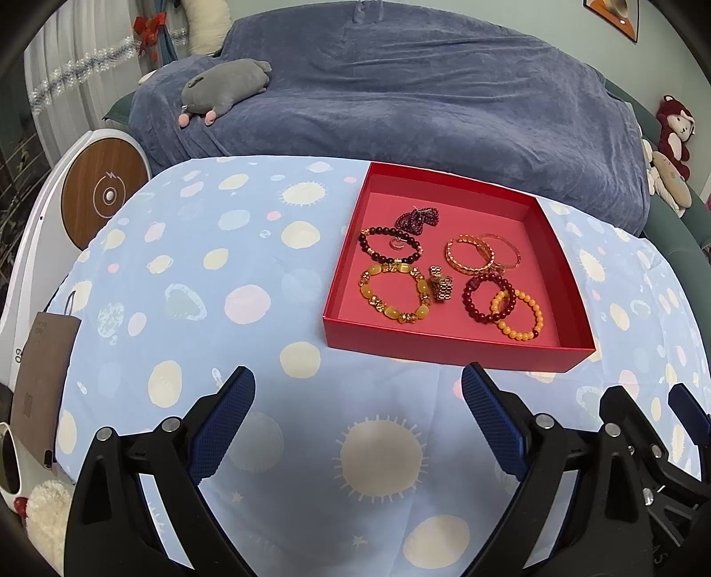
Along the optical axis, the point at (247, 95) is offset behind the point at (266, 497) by 71 centimetres.
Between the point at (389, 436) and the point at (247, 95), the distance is 123 centimetres.
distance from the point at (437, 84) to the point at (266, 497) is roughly 128 centimetres
